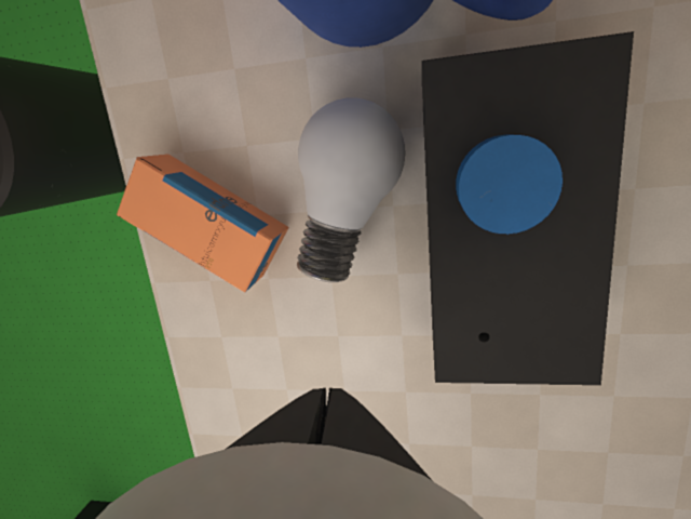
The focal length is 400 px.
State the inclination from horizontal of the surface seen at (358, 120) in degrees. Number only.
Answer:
41
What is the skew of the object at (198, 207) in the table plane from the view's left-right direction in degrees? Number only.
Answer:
30
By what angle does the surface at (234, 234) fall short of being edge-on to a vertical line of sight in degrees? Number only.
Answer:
90
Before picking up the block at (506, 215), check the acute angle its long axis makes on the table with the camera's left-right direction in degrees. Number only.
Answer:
84
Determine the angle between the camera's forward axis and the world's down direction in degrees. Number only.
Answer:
20
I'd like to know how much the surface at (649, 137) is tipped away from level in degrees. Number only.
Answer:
0
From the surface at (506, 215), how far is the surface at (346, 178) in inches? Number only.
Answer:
2
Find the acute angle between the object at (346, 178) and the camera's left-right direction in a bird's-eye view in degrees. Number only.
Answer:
76
